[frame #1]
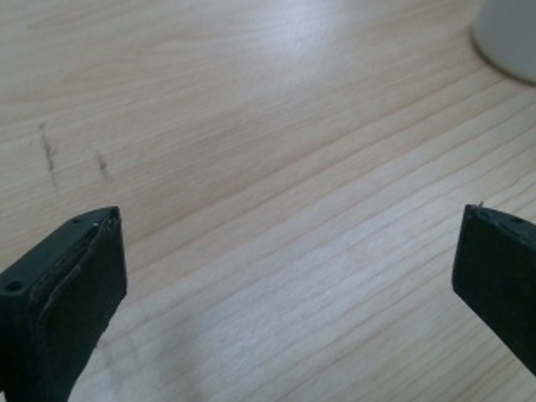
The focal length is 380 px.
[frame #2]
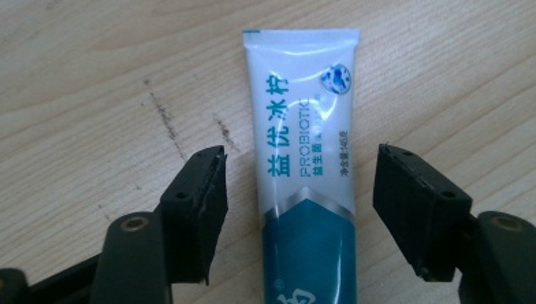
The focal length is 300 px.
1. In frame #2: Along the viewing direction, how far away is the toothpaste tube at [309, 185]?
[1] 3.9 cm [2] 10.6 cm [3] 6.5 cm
2
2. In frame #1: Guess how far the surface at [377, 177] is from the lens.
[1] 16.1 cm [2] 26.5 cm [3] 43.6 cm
1
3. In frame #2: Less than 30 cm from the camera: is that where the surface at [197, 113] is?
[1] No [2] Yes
2
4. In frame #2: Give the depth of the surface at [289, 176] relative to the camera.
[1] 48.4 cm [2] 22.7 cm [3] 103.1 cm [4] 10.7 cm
4
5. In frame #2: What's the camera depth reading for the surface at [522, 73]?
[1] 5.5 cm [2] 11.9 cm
2
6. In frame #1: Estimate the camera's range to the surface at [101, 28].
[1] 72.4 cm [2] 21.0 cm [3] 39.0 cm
2
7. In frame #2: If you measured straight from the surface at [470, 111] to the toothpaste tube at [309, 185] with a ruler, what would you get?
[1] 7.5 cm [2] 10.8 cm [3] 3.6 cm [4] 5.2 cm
1
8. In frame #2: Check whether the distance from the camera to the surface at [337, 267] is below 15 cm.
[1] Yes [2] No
1
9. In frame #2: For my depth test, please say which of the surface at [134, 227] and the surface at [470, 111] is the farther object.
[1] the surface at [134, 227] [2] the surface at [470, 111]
2
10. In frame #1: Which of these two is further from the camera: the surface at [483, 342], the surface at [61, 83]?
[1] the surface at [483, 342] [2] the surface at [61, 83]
2
